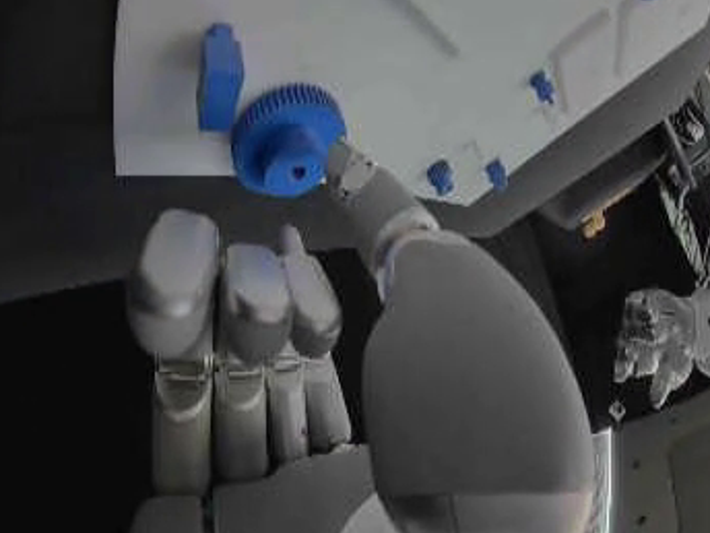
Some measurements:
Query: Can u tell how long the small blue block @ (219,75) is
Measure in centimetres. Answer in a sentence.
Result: I'd say 3.1 cm.
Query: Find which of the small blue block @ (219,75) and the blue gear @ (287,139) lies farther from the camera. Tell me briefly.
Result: the blue gear
